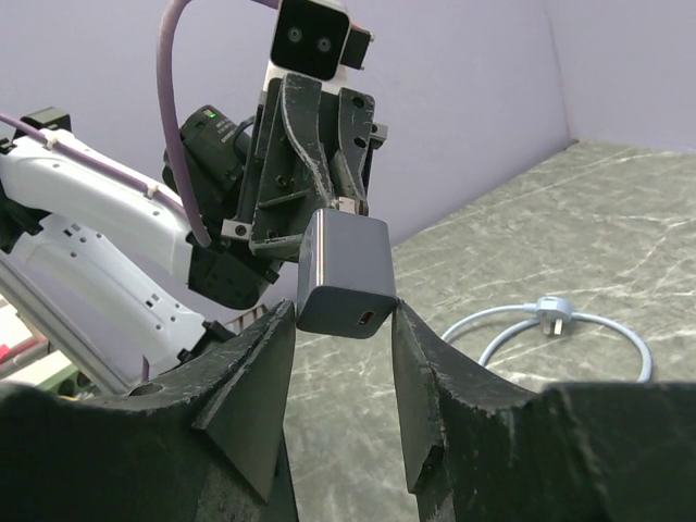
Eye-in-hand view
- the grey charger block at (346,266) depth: 13 cm
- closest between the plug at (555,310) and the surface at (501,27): the plug at (555,310)
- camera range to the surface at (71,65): 59 cm
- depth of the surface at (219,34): 63 cm
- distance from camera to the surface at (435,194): 84 cm
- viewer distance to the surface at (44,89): 59 cm
